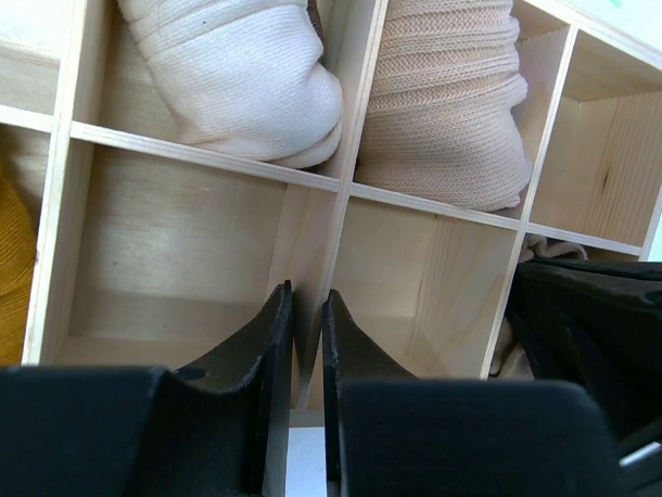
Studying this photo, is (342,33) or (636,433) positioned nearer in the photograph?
(636,433)

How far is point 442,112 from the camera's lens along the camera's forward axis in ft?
0.448

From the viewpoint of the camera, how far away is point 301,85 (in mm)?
119

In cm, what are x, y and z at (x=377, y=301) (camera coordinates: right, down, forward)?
(2.2, 2.5, 20.3)

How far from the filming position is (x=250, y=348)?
0.089m

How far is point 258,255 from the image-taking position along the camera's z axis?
0.173 m

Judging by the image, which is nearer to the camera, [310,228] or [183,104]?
[183,104]

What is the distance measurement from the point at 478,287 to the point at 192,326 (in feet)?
0.382

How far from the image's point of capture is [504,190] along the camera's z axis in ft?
0.485

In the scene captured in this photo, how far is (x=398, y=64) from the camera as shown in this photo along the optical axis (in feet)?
0.430

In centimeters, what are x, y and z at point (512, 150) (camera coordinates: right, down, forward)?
(6.2, -3.4, 14.5)

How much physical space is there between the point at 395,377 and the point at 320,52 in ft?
0.310

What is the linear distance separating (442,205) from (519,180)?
1.20 inches

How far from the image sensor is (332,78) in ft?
0.417

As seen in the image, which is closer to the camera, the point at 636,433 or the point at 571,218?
the point at 636,433

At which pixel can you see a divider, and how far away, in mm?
(357,114), 125 mm

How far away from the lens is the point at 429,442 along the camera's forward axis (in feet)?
0.104

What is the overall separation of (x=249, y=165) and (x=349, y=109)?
1.37 inches
